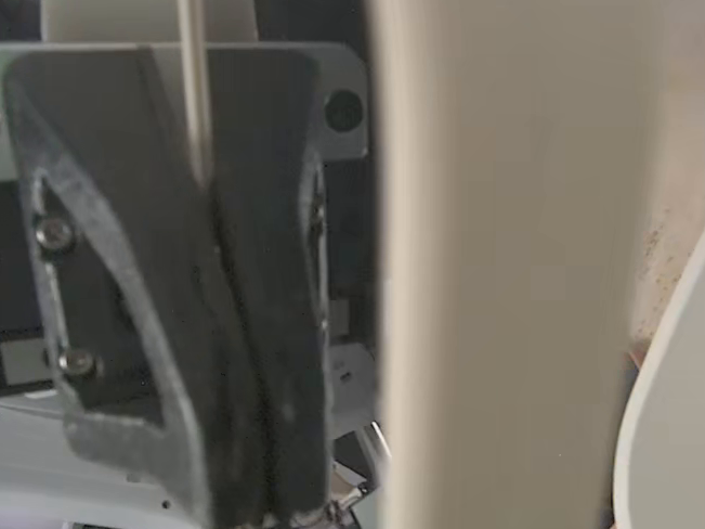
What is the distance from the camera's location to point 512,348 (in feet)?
0.144

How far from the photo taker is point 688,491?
9.97 inches

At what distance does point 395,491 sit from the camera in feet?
0.151

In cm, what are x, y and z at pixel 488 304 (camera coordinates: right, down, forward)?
(0.8, 0.2, 4.3)

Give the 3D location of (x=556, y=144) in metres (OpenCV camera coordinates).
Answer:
(0.012, -0.006, 0.042)

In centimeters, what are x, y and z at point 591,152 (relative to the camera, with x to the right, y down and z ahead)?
(1.4, -0.6, 4.2)

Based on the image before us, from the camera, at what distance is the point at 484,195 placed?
0.042 metres

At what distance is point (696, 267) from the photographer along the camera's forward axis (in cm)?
24.1

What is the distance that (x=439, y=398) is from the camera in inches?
1.73

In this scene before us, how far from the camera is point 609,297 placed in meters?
0.045

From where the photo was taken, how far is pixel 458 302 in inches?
1.69

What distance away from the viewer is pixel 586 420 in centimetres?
4.6
